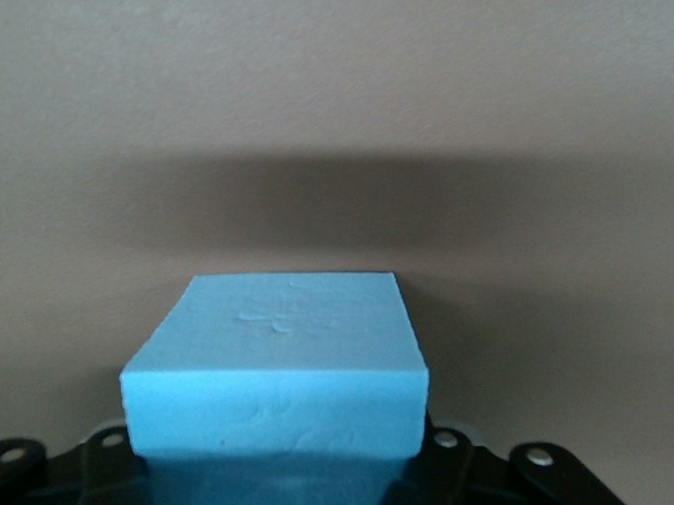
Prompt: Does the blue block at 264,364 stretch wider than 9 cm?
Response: no

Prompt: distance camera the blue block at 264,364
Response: 3.9 in

